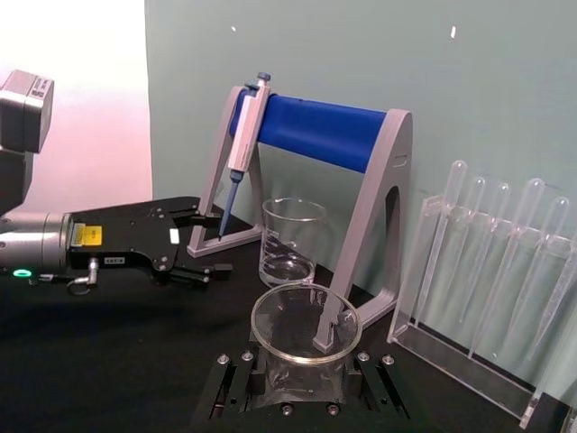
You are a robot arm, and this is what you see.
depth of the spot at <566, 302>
360 mm
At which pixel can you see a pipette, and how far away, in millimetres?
<244, 134>, 487 mm
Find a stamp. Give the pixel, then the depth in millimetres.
Not in frame
